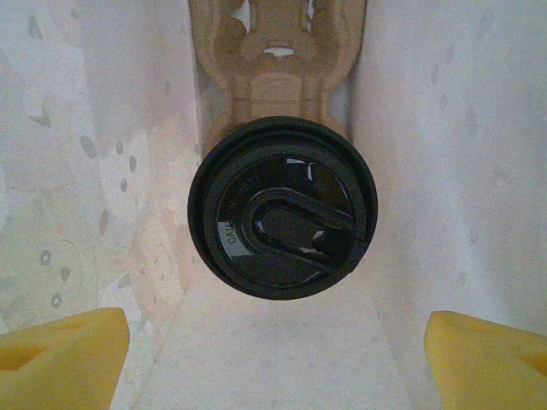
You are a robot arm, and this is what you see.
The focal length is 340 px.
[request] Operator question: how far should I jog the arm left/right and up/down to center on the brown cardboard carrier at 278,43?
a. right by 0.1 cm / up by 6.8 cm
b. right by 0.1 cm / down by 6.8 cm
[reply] a
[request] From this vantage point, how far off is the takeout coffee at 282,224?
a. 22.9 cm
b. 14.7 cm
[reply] b
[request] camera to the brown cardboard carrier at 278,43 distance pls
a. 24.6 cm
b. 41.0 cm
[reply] a
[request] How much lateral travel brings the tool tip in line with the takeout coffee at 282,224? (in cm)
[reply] right by 0.3 cm
